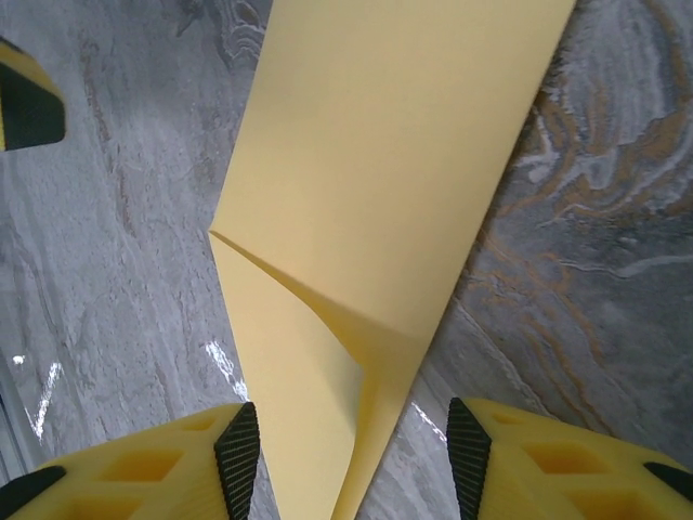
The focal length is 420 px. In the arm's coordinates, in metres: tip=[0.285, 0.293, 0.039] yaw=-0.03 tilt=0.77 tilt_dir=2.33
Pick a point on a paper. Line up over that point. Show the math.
Paper: at (388, 105)
Where the gripper would land: (404, 396)
Gap right in the picture ≈ -0.001 m
Gap up in the picture ≈ 0.080 m
Picture right, in the arm's axes = (cos(yaw), sin(yaw)) = (cos(-0.03), sin(-0.03)) = (1.000, -0.030)
Picture up, in the arm's axes = (-sin(yaw), cos(yaw)) = (0.030, 1.000)
Move = gap right × picture right + gap up × picture up = -0.001 × (1.000, -0.030) + 0.080 × (0.030, 1.000) = (0.001, 0.080) m
Goal = tip + move = (0.285, 0.293) + (0.001, 0.080) = (0.286, 0.373) m
Distance to move = √(0.001² + 0.080²) = 0.080 m
Lined up to begin with (within 0.02 m)? 0.080 ≥ 0.02, so no
